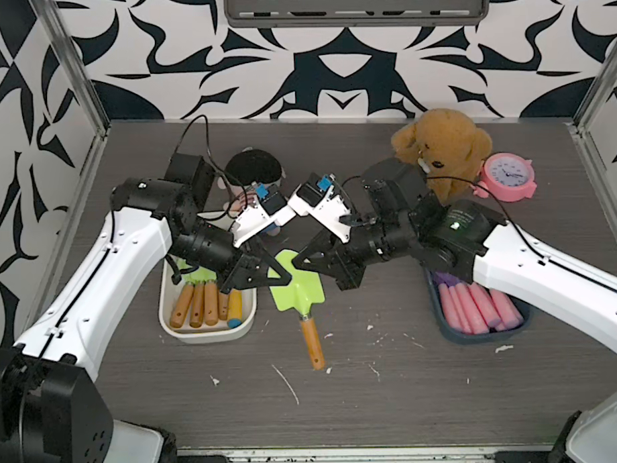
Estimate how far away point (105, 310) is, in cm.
46.4
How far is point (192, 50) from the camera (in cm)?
111.1
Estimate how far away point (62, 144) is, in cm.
111.2
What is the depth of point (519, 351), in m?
0.881
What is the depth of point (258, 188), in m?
0.671
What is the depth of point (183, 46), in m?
1.105
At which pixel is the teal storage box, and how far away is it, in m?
(496, 335), 0.873 m
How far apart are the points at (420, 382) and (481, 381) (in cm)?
10.4
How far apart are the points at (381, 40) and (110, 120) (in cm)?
69.1
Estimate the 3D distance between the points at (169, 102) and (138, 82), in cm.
8.2
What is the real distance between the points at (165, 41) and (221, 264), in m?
0.625
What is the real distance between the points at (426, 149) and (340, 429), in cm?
51.0
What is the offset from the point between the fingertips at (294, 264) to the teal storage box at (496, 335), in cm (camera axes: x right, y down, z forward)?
33.9, 15.1, 15.5
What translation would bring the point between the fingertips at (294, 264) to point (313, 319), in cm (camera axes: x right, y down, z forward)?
2.7, 8.7, 2.9
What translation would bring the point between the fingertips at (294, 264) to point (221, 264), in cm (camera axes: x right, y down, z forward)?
-9.2, -0.9, -5.3
